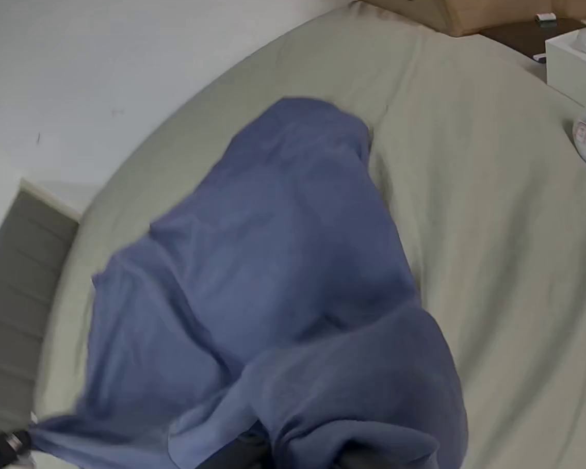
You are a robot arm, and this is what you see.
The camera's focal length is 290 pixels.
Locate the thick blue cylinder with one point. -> can't see any thick blue cylinder
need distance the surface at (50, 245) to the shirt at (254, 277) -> 1241 mm
